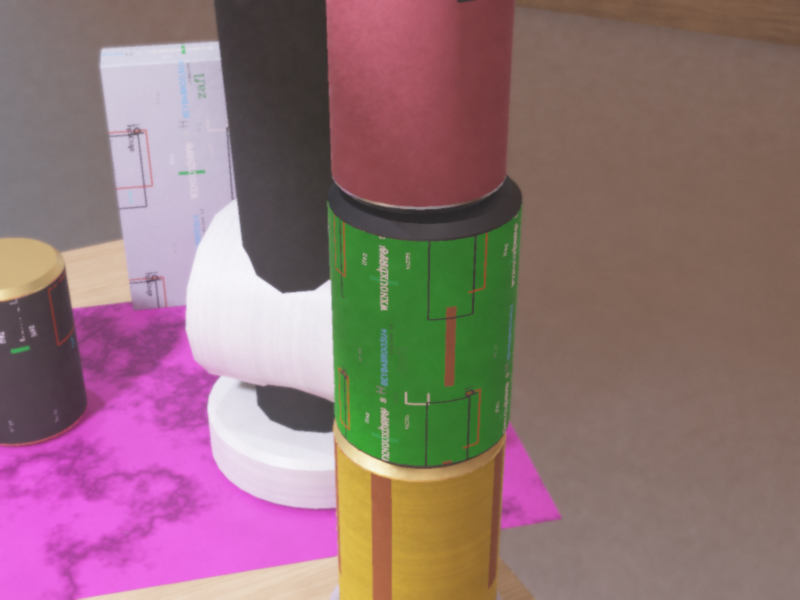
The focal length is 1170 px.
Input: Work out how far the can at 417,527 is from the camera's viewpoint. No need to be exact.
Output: Approx. 484 mm
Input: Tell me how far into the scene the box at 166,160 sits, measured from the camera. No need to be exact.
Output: Approx. 805 mm
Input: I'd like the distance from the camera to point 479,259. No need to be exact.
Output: Approx. 424 mm
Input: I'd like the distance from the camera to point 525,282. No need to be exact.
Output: Approx. 2281 mm
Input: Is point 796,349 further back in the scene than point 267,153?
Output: Yes
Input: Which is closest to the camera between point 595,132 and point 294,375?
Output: Point 294,375
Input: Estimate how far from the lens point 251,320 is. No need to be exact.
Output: Approx. 634 mm
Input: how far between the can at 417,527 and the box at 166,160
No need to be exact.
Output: Approx. 409 mm
